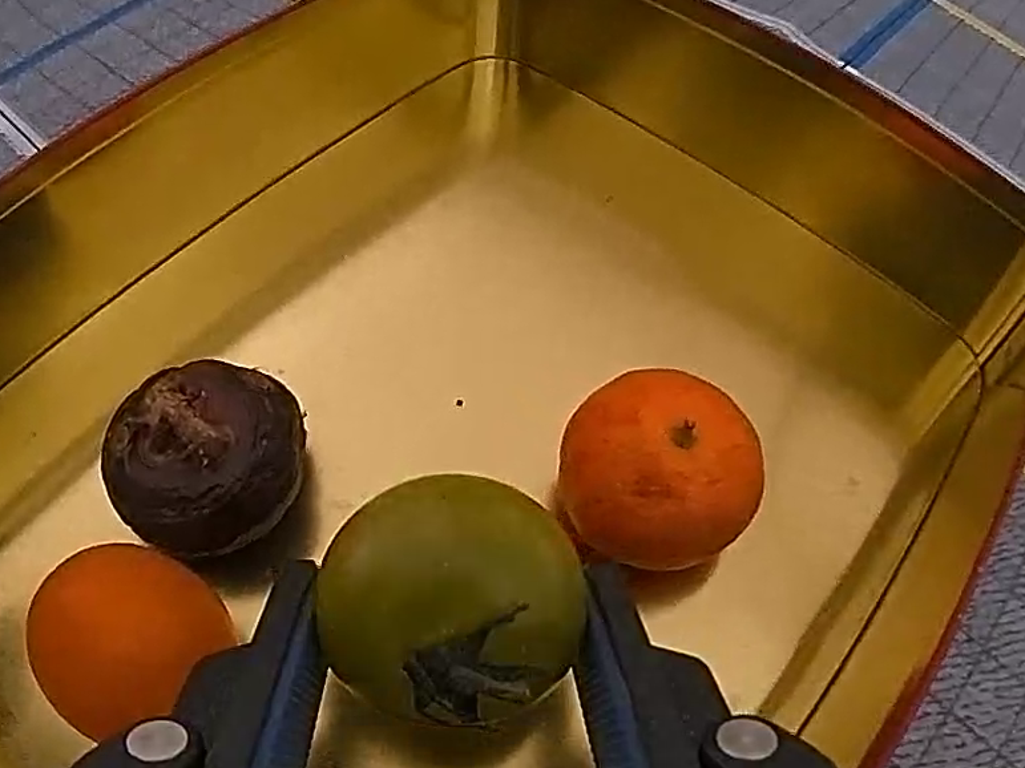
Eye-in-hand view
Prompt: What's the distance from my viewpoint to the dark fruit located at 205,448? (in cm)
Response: 13.6

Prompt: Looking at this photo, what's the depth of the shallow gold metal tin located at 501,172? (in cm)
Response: 20.9

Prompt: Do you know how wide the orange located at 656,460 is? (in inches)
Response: 1.4

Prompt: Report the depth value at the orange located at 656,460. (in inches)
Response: 5.2

